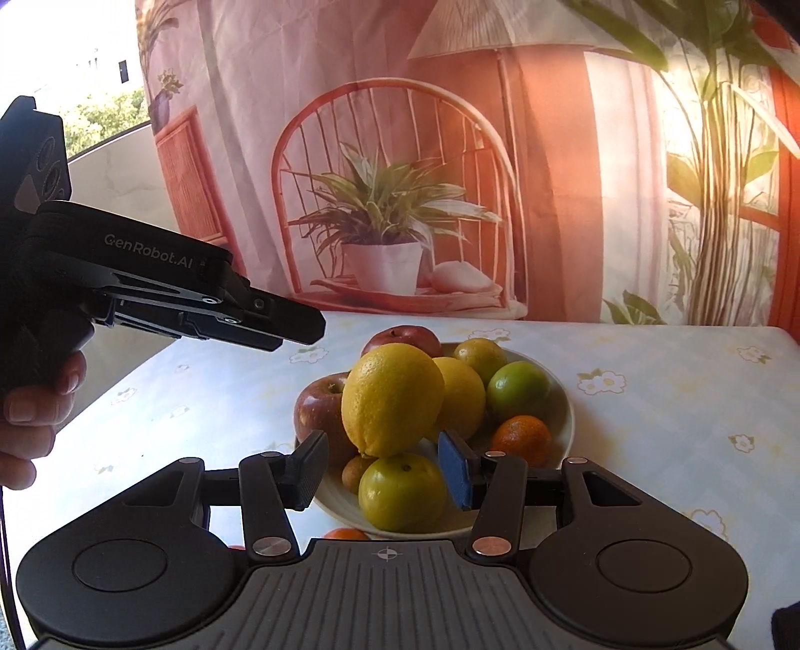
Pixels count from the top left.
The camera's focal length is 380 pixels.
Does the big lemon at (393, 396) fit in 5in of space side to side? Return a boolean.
True
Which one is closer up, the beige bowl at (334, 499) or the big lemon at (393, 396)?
The big lemon.
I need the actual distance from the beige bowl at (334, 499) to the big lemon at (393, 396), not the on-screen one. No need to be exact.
~8cm.
